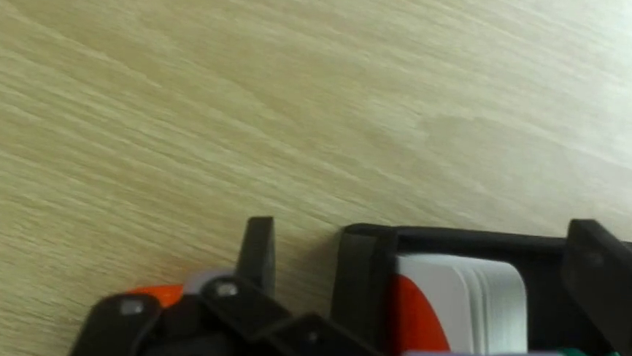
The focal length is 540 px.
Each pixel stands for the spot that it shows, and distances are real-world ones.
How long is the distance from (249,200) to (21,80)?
11.2 centimetres

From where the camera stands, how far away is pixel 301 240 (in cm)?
25.7

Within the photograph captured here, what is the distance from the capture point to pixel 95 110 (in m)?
0.24

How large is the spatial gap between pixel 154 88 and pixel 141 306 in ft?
0.52

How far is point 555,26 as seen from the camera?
29.1 centimetres

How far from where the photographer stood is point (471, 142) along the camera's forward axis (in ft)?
0.91

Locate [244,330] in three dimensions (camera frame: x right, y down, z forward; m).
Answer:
(-0.014, 0.029, 0.102)

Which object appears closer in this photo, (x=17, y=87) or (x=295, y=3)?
(x=17, y=87)

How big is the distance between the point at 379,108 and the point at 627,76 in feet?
0.49

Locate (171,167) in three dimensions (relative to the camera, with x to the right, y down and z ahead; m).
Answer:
(-0.066, -0.005, 0.246)

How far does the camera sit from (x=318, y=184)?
26.0 centimetres

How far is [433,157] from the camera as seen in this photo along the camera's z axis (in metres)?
0.27

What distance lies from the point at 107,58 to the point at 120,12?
22 mm

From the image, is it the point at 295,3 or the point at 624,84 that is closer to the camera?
the point at 295,3

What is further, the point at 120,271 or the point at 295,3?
the point at 295,3

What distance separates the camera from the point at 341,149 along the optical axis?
263 millimetres

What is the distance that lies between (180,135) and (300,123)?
5.6cm

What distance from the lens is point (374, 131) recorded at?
0.875ft

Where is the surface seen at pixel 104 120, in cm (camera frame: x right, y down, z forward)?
(-9.4, -2.5, 24.0)

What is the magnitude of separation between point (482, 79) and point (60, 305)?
230 millimetres

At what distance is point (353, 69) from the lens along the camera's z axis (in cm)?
26.6

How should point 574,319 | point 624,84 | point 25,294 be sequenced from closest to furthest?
point 25,294 < point 574,319 < point 624,84

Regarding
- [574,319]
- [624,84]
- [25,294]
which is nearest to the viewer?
[25,294]
